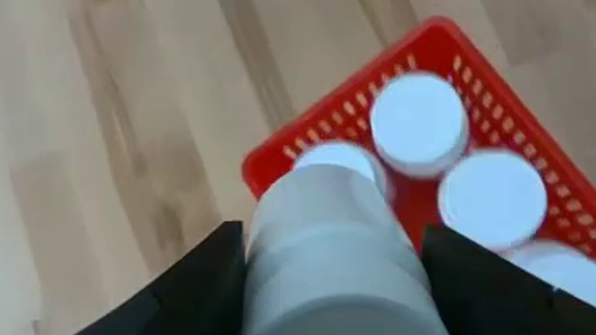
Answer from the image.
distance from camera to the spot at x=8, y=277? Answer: 0.327 m.
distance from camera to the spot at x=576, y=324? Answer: 0.065 m.
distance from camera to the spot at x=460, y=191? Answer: 0.196 m.
